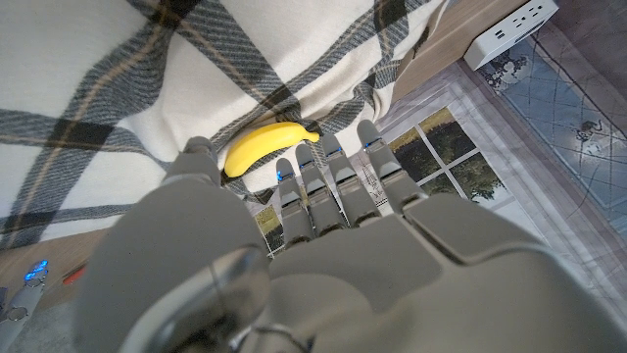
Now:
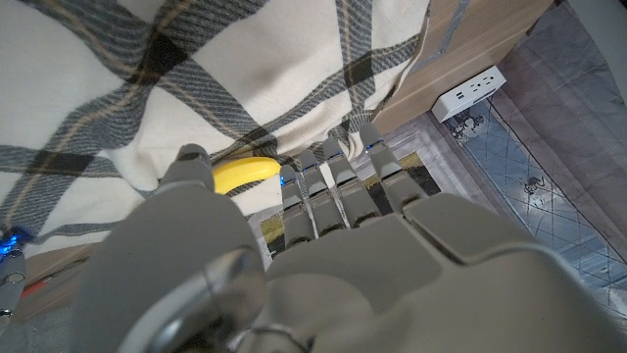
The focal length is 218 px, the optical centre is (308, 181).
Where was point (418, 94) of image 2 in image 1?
[452, 37]
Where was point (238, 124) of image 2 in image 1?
[261, 80]
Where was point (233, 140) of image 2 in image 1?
[256, 102]
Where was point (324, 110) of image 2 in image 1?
[351, 62]
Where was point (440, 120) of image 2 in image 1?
[474, 67]
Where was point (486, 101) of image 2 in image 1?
[530, 38]
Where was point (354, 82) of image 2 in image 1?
[384, 25]
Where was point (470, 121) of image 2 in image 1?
[510, 64]
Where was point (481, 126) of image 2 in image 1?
[523, 70]
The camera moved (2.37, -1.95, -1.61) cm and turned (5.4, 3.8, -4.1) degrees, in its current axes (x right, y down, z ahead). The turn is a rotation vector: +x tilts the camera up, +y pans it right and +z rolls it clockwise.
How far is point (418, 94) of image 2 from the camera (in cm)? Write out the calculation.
Same point in image 1: (452, 37)
Lens distortion: small, but non-square pixels can throw off triangulation
Depth ≈ 47.6 cm
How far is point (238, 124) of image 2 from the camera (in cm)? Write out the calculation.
Same point in image 1: (261, 80)
Lens distortion: small, but non-square pixels can throw off triangulation
Depth ≈ 27.3 cm
